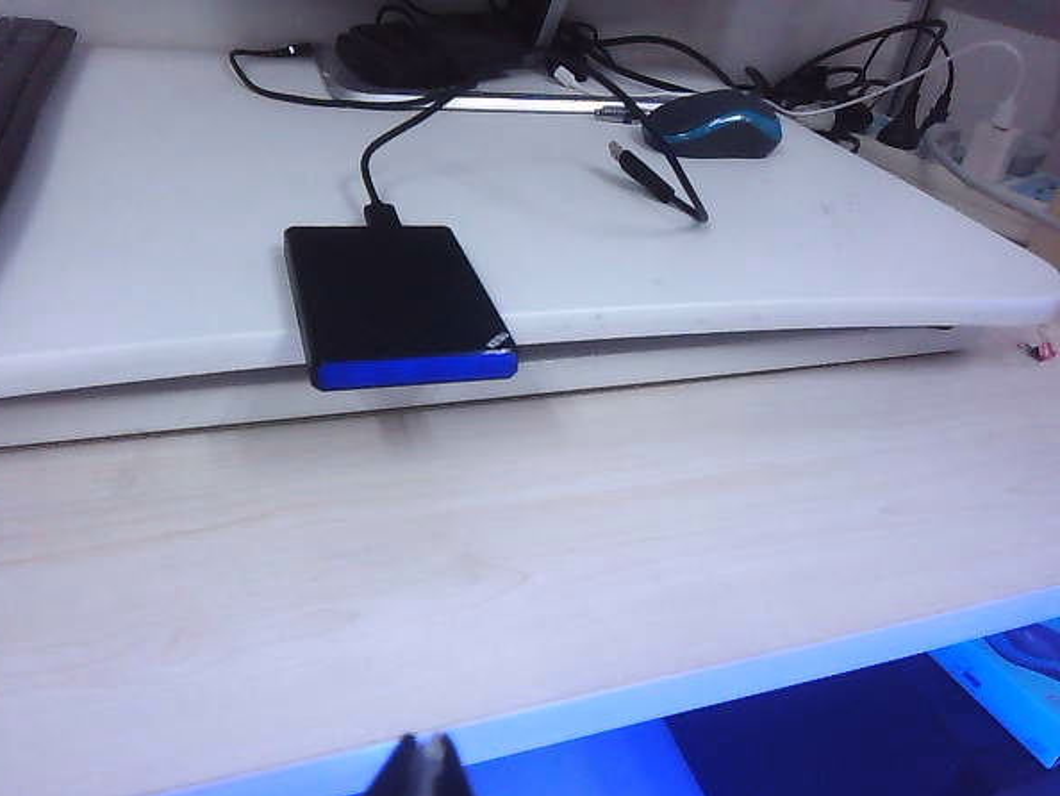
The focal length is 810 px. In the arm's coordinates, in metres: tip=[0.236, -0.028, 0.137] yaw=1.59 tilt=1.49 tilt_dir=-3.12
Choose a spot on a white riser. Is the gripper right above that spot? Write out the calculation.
White riser: at (150, 232)
Where the gripper would land: below the image
Offset right in the image ≈ -0.151 m
Offset up in the image ≈ 0.297 m
Image right, in the arm's axes = (cos(yaw), sin(yaw)) = (cos(1.59), sin(1.59)) = (-0.019, 1.000)
Image up, in the arm's axes = (-sin(yaw), cos(yaw)) = (-1.000, -0.019)
Move = offset right × image right + offset up × image up = -0.151 × (-0.019, 1.000) + 0.297 × (-1.000, -0.019) = (-0.294, -0.157) m
Goal = tip + move = (0.236, -0.028) + (-0.294, -0.157) = (-0.058, -0.185) m
Distance to move = √((-0.294)² + (-0.157)²) = 0.333 m
Lined up (within 0.02 m)? 0.333 ≥ 0.02, so no
